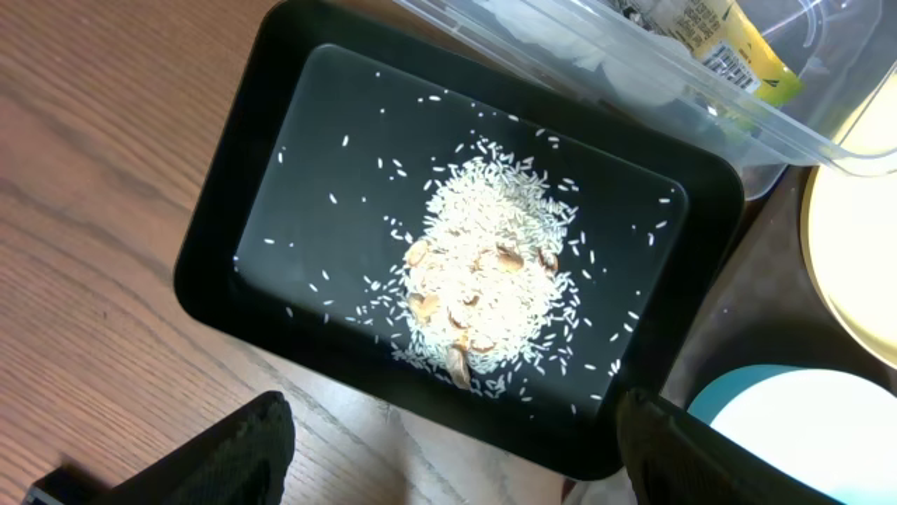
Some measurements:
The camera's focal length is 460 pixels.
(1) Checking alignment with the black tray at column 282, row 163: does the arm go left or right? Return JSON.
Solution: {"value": "left"}
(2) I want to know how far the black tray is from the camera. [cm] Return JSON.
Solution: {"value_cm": 28.4}
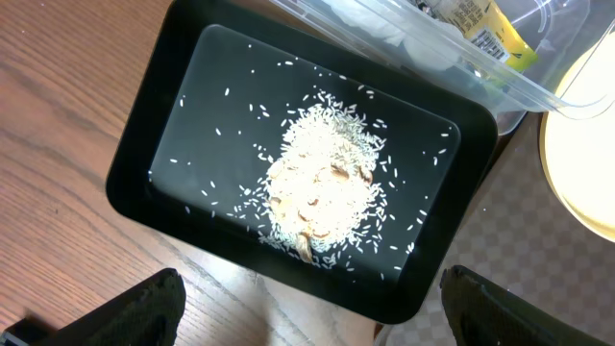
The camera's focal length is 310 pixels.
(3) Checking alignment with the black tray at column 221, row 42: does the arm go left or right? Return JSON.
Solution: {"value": "left"}
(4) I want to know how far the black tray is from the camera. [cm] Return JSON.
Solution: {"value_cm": 27.5}
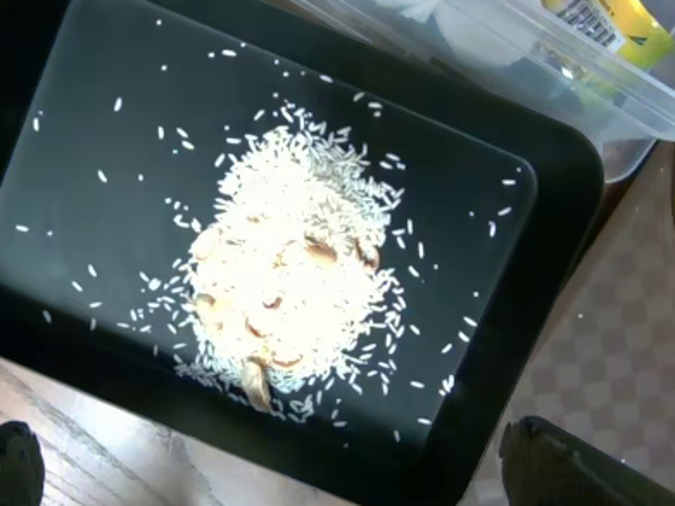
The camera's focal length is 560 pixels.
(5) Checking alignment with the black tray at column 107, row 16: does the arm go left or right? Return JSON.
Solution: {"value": "left"}
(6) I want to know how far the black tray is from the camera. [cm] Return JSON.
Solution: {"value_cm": 27.5}
